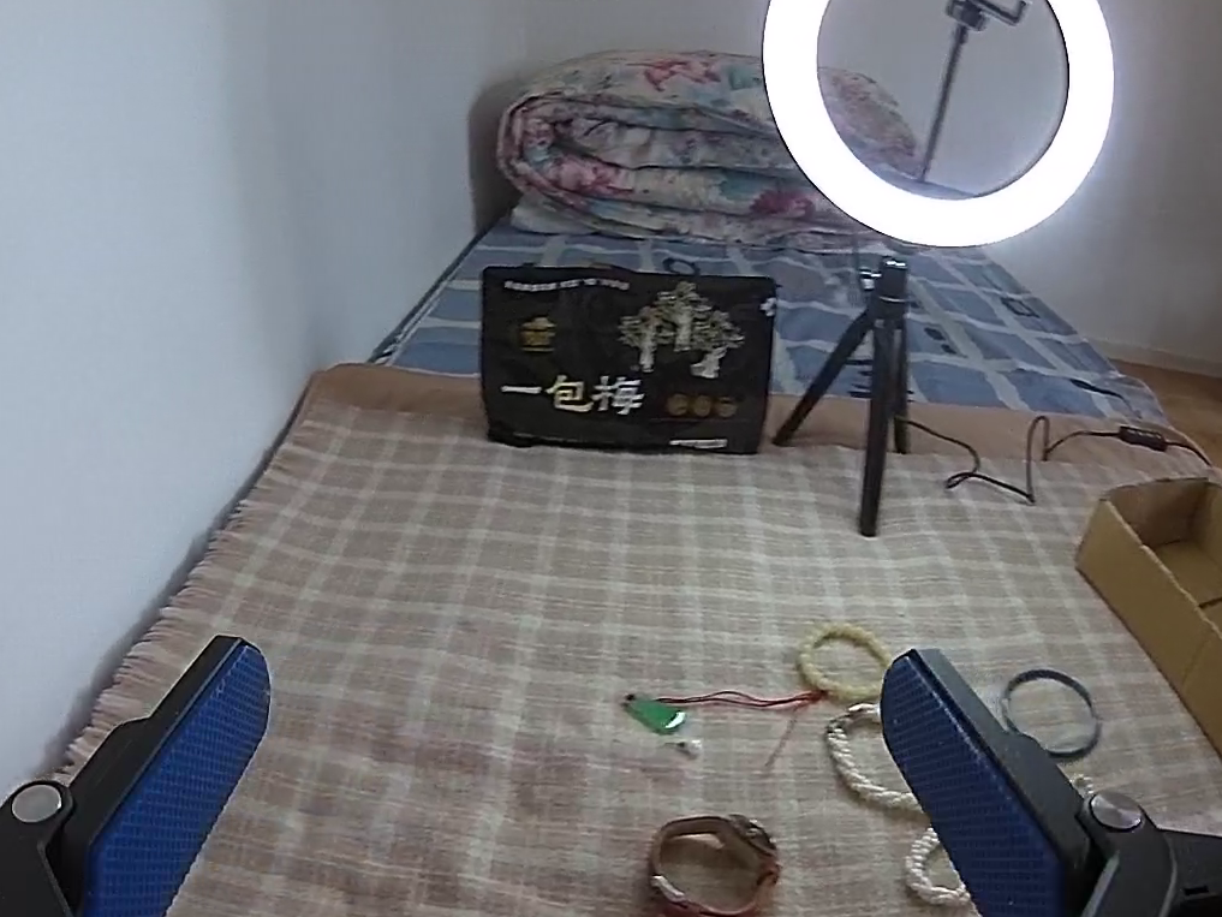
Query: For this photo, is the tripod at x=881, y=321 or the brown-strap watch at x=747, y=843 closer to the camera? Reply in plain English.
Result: Weighing the tripod at x=881, y=321 against the brown-strap watch at x=747, y=843 for camera distance, the nearer is the brown-strap watch.
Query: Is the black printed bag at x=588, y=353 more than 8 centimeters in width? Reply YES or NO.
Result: YES
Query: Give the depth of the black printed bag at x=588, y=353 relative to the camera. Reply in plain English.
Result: From the viewpoint of this photo, the black printed bag at x=588, y=353 is 58.7 centimeters away.
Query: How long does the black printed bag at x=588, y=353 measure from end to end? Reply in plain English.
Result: In the real world, the longest dimension of the black printed bag at x=588, y=353 is about 23.3 centimeters.
